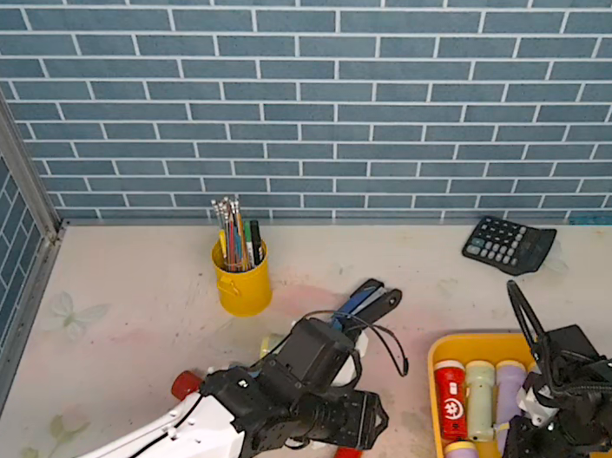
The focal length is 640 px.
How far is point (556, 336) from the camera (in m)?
0.732
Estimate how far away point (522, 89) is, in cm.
106.1
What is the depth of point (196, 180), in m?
1.210
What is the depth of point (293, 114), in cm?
109.5
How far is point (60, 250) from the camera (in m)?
1.205
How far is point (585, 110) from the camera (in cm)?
109.3
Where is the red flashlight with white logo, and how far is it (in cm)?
(450, 377), 98.7 cm
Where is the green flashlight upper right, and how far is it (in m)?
(481, 376), 0.982 m
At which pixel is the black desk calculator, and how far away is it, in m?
(513, 249), 1.175 m
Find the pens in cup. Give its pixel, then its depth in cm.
(240, 246), 105.3 cm
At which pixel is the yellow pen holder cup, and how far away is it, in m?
(246, 294), 1.053 m
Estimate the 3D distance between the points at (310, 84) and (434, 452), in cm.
61.1
